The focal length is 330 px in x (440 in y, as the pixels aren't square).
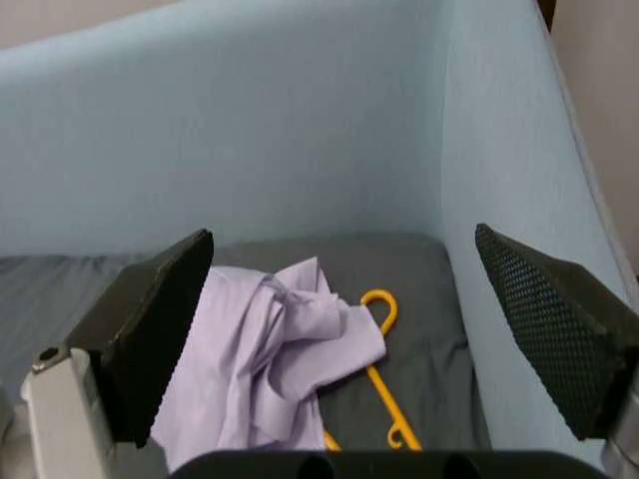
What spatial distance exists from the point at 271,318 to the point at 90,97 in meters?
0.585

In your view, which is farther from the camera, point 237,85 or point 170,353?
point 237,85

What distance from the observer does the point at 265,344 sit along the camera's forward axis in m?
0.403

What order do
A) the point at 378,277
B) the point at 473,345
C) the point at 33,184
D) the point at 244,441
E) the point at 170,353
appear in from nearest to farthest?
the point at 170,353
the point at 244,441
the point at 473,345
the point at 378,277
the point at 33,184

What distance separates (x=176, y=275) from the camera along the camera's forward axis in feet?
0.316

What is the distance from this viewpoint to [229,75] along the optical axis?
614 mm

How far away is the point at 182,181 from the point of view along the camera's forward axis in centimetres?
73.4

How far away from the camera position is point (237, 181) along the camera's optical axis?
711mm

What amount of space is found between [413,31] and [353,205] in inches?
10.52

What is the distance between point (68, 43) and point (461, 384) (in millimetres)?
897

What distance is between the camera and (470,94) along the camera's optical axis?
0.451 meters

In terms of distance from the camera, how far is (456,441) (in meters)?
0.391

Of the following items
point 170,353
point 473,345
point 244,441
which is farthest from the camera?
point 473,345

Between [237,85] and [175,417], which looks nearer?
[175,417]

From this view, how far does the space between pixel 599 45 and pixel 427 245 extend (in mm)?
436

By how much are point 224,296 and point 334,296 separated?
0.518ft

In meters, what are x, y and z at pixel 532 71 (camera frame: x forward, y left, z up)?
(0.383, -0.257, 0.151)

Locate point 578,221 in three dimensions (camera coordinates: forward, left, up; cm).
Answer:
(29.5, -24.0, 1.4)

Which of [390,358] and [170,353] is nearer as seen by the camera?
[170,353]

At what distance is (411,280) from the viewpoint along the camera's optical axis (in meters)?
0.592

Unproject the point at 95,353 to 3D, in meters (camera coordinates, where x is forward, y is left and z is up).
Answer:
(0.070, 0.048, -0.018)

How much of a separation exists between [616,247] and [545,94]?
0.156 metres

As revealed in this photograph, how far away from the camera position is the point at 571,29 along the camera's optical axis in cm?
61.7
